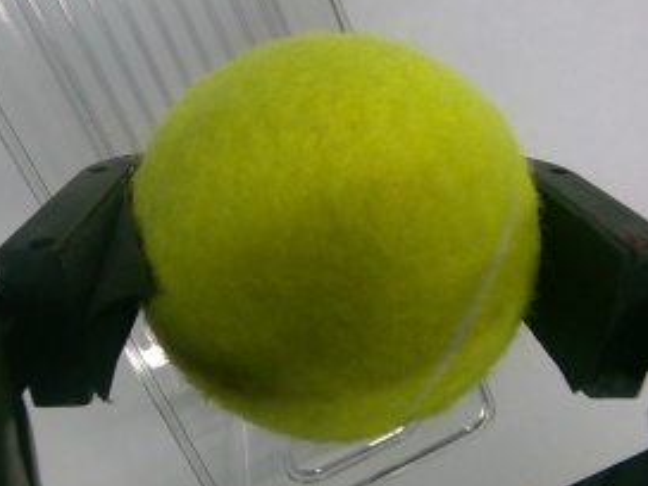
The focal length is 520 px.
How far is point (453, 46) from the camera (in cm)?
25.6
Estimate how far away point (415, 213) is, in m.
0.076
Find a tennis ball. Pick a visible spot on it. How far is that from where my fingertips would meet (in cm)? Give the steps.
Where the fingertips would meet: pixel (323, 199), depth ≈ 10.8 cm
Tennis ball: pixel (337, 203), depth ≈ 7.5 cm
Ahead = object depth − fingertip depth = 7.5 − 10.8 = -3.3 cm
Right of the fingertips ≈ 0.1 cm
Down from the fingertips ≈ 0.2 cm
Straight-line distance = √(ahead² + right² + down²) = √((-3.3)² + 0.1² + 0.2²) = 3.3 cm
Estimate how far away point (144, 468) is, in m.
0.200
